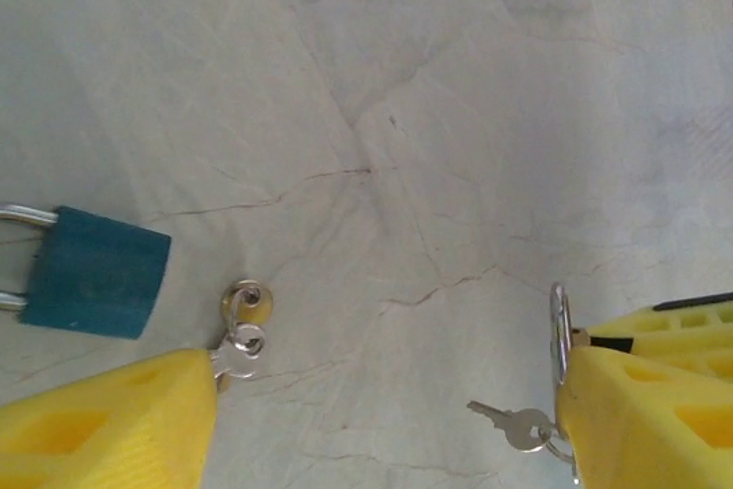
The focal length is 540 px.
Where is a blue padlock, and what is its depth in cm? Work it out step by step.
Pixel: (96, 276)
Edge pixels: (49, 327), (66, 206)
Apparent size = √((66 − 49)² + (327 − 206)²) = 122 px
Actual size ≈ 2.5 cm
Depth = focal length × actual size ÷ apparent size = 540 × 2.5 ÷ 122 = 11.1 cm
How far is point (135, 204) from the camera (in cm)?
12.9
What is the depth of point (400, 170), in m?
0.193
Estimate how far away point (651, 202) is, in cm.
35.5
